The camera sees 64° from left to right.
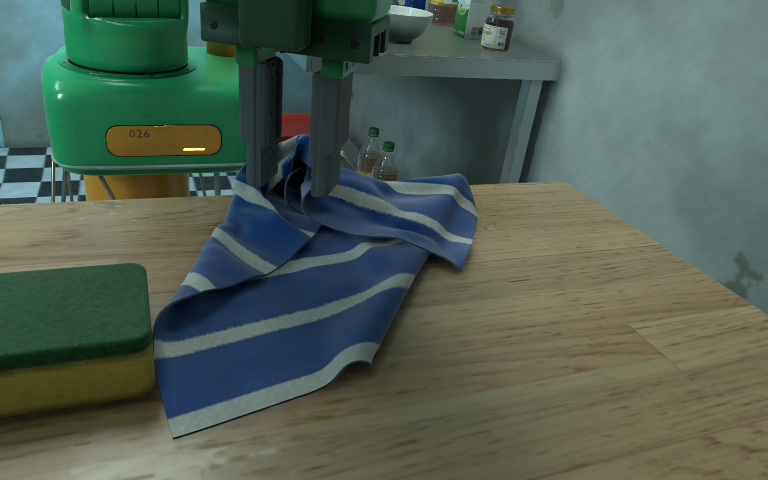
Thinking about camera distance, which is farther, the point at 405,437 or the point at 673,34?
the point at 673,34

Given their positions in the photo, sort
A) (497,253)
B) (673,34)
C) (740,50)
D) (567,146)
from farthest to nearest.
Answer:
(567,146) → (673,34) → (740,50) → (497,253)

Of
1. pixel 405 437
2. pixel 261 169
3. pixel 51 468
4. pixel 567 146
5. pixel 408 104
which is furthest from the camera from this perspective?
pixel 408 104

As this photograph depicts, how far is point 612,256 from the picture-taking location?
44.5 centimetres

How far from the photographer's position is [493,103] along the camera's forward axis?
172.7 centimetres

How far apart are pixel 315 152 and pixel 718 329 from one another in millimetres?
267

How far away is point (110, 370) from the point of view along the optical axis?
0.253 meters

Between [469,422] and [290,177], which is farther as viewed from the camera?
[290,177]

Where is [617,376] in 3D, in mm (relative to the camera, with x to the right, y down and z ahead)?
(123, 72, 320)

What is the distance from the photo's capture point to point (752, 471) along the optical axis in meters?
0.271

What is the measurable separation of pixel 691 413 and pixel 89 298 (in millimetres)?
291

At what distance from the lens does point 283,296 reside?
34.7 centimetres

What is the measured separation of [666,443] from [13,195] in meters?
2.599

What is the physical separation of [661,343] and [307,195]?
0.255 m

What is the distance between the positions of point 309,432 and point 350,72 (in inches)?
7.89

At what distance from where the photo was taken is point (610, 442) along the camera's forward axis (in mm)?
277

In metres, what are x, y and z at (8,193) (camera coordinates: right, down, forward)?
(-1.450, -0.180, 2.356)

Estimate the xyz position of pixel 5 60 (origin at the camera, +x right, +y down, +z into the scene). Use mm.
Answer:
(-1606, -762, 2589)

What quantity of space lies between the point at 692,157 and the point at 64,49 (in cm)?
109.6

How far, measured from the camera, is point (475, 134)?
1.829 metres

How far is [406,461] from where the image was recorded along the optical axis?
25.3cm

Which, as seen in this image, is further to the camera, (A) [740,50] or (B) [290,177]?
(A) [740,50]

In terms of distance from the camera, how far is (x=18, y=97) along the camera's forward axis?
2672mm
